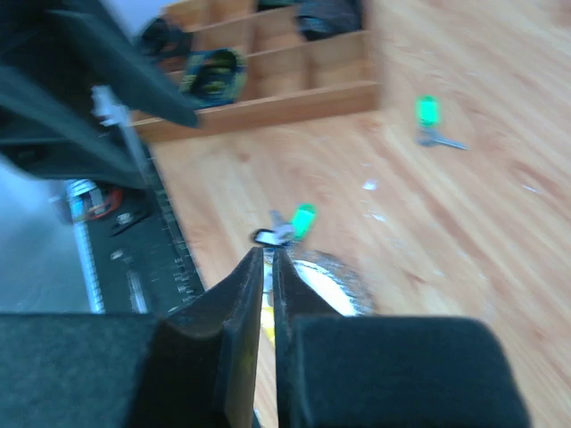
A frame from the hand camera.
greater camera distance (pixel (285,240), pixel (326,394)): Pixel (285,240)
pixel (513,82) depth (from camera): 40 cm
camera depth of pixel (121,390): 3 cm
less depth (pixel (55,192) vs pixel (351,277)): Pixel (351,277)
